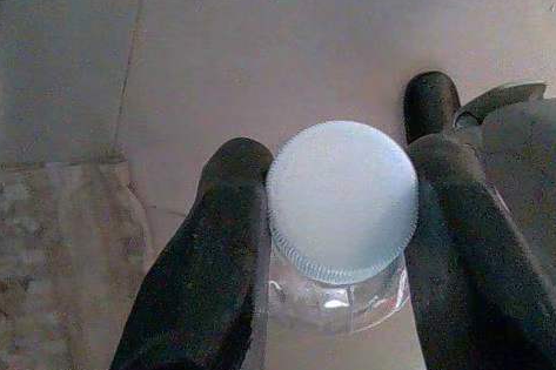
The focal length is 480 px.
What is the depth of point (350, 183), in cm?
8.4
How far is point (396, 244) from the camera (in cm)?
8.2
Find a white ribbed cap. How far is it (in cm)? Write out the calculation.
Location: (341, 202)
Edges: (342, 121), (342, 283)
Size in the image = 283 − 121 = 162 px
Real size ≈ 2.9 cm
Depth = focal length × real size ÷ size in the image = 480 × 2.9 ÷ 162 = 8.6 cm
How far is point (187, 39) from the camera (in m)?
0.616
